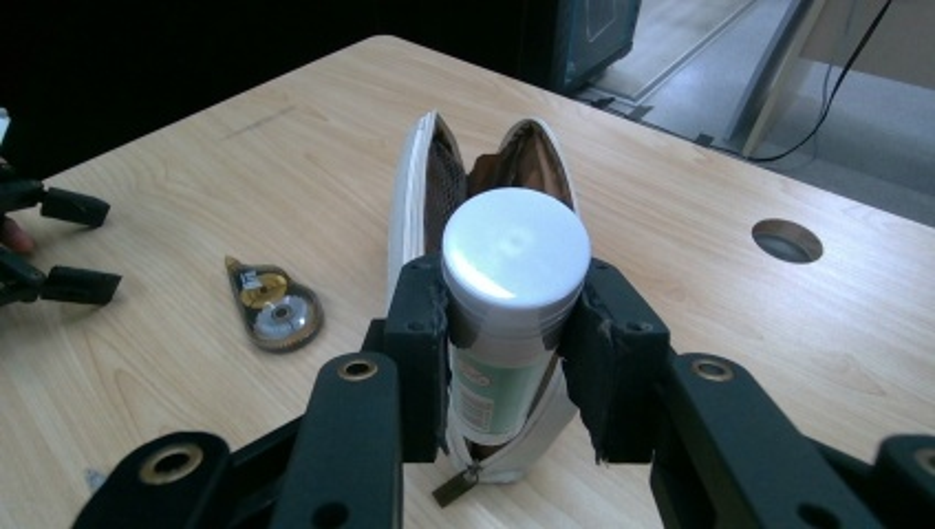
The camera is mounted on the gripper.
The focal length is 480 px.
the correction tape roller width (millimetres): 42
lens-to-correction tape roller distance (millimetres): 319
